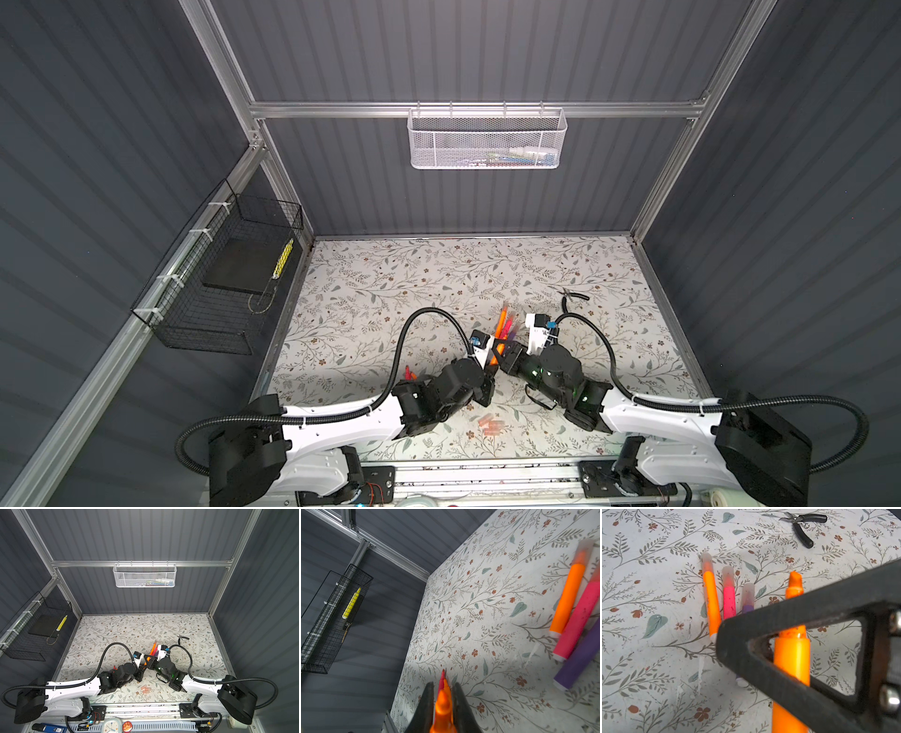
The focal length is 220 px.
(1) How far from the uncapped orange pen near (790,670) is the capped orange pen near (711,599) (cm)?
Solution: 21.8 cm
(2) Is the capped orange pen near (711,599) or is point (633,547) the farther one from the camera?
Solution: Point (633,547)
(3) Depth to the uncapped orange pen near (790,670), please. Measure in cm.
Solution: 8.1 cm
